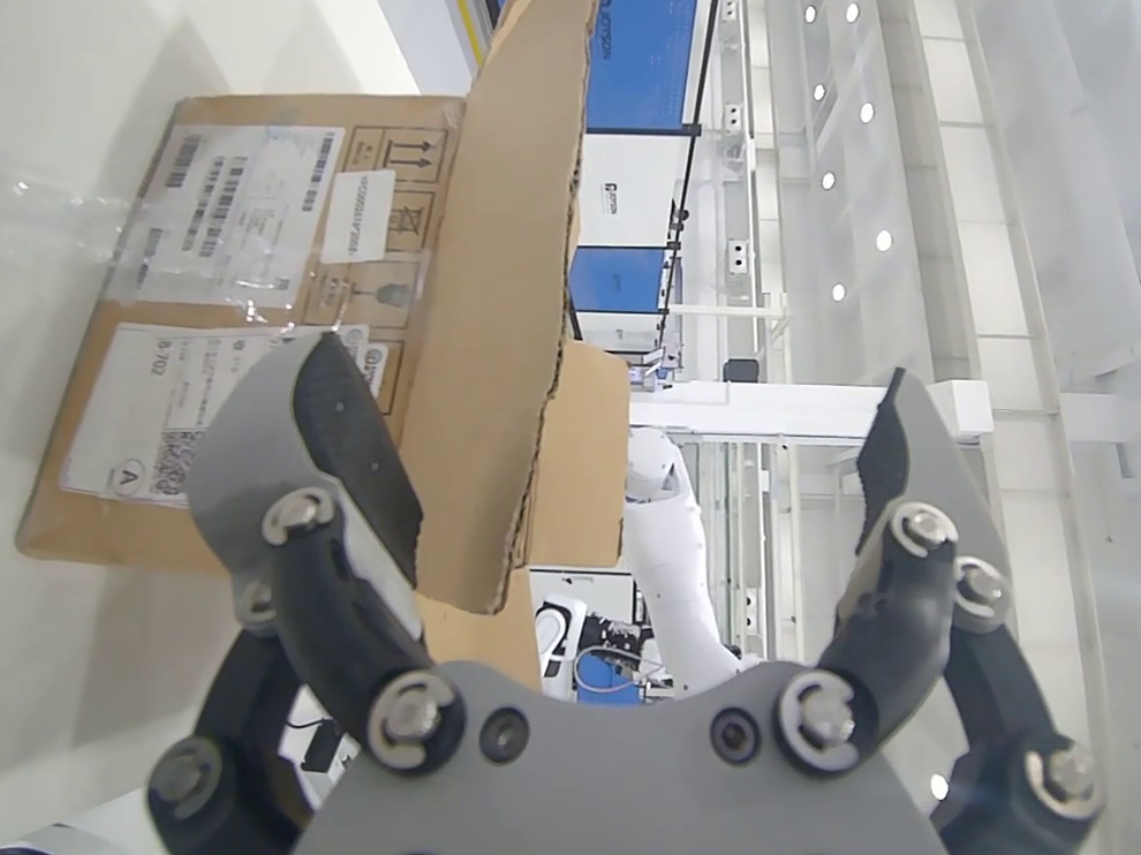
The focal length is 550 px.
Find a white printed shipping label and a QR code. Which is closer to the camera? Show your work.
White printed shipping label: pixel (227, 219), depth ≈ 26.4 cm
QR code: pixel (176, 447), depth ≈ 23.2 cm
Comparison: 23.2 < 26.4
Answer: QR code
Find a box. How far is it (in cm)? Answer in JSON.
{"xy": [417, 227], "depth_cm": 25.9}
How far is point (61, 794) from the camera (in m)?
0.220
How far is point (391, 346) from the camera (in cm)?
24.1
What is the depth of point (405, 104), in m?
0.281
